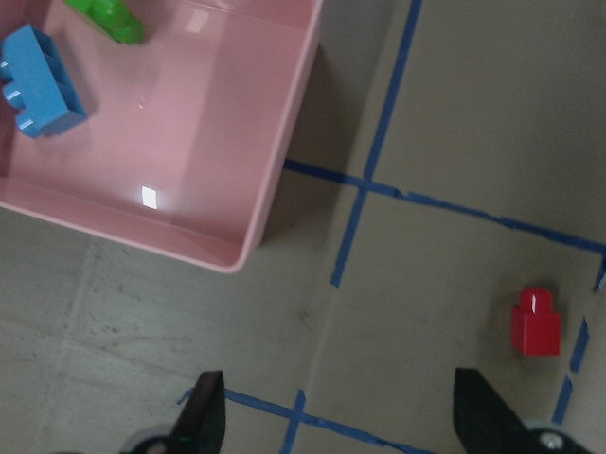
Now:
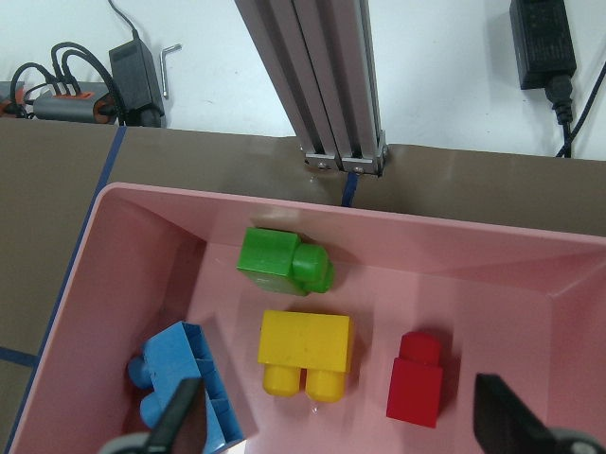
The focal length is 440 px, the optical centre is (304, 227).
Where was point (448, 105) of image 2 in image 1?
out of view
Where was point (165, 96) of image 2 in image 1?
out of view
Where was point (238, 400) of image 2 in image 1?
[82, 95]
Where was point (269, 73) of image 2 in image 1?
out of view
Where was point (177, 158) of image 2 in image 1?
out of view
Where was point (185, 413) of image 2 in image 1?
on the gripper
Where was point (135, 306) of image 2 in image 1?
out of view
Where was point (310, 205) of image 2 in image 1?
out of view
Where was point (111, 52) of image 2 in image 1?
out of view
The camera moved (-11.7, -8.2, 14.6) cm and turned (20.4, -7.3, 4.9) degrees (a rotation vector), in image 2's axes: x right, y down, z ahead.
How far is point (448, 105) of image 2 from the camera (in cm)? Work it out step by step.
In image 1: out of view, so can't triangulate
Depth by eye: about 46.4 cm
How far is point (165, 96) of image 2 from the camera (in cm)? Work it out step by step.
In image 1: out of view, so can't triangulate
Depth by eye: about 55.0 cm
